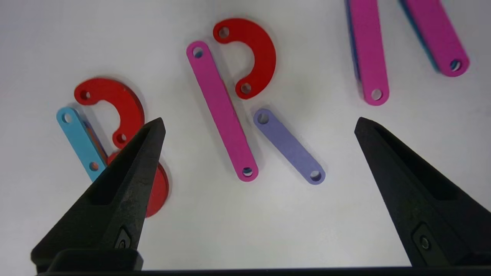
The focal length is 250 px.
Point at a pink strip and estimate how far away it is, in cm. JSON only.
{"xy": [222, 111], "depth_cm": 21.6}
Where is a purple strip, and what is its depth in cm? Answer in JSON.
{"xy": [289, 147], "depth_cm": 22.3}
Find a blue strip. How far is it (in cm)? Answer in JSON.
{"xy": [79, 143], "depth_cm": 22.9}
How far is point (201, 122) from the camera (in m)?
0.23
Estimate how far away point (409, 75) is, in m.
0.21
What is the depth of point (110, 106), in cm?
23.2
